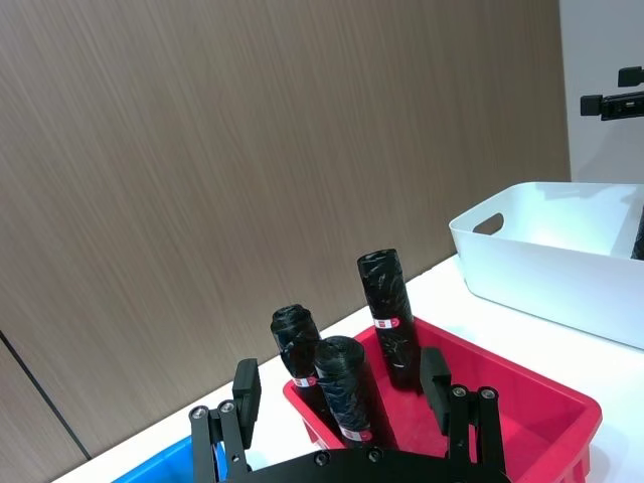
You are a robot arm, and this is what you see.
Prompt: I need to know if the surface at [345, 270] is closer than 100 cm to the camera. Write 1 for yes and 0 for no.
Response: 1

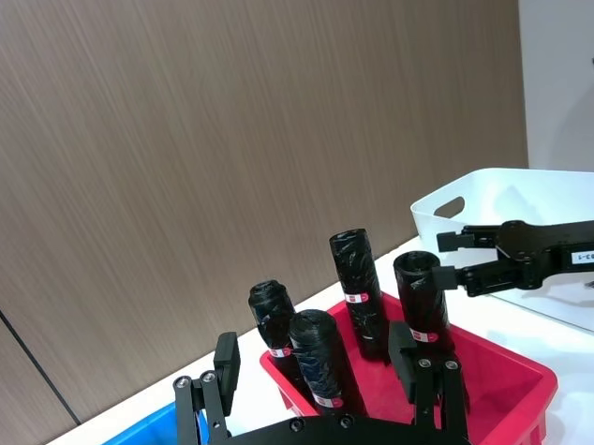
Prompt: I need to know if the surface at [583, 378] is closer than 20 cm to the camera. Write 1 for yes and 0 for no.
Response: 0

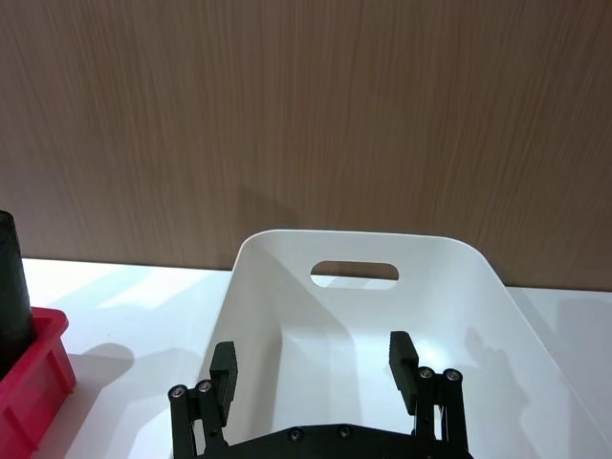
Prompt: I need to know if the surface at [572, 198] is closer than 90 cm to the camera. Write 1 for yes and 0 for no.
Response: 1

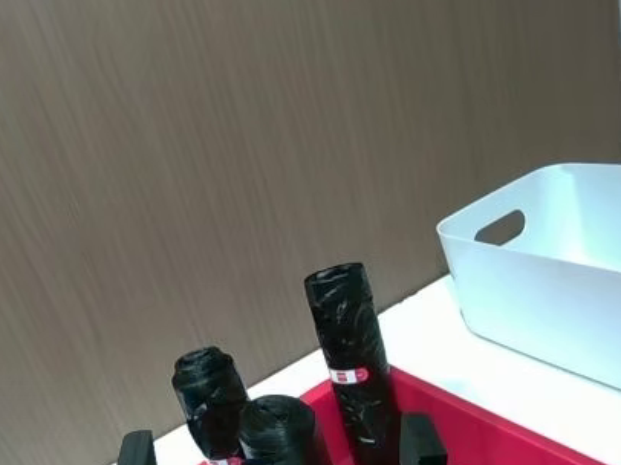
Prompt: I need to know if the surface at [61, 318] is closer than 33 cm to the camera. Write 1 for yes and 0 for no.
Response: 0

